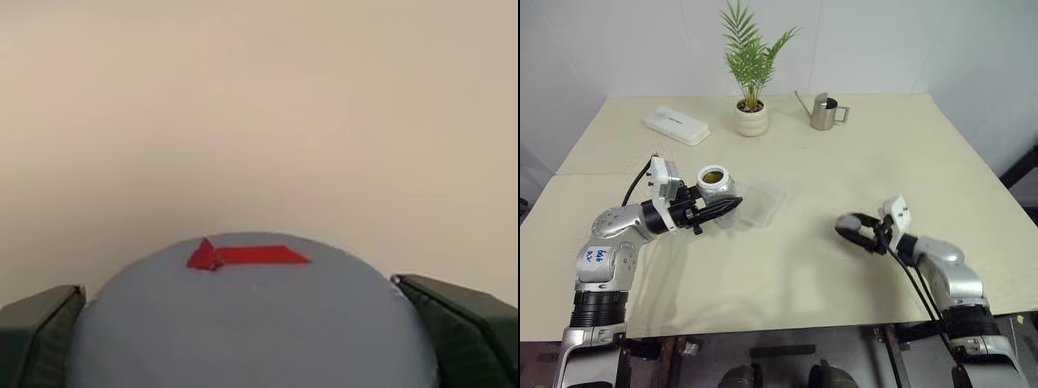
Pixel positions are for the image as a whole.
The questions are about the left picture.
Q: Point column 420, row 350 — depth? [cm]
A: Approx. 8.3 cm.
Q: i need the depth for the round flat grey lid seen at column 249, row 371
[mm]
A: Approx. 76 mm.
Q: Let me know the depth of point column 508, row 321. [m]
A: Approx. 0.075 m.
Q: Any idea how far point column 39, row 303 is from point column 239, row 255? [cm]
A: Approx. 2.9 cm.
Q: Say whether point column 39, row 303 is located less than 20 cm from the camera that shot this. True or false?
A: True.
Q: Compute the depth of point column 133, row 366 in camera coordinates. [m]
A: Approx. 0.077 m.
